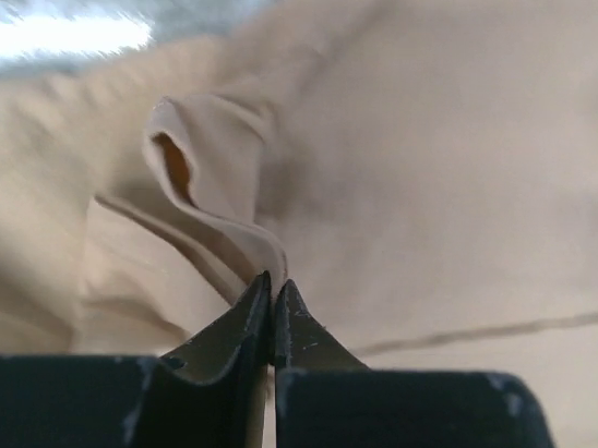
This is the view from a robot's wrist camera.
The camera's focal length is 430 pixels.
The distance from the camera to the spot at x=455, y=1 is 18.9 cm.
The picture puts the spot at x=362, y=37 at a depth of 18.5 cm.
The spot at x=548, y=155 lies at a distance from the spot at x=54, y=208 of about 24.3 cm.
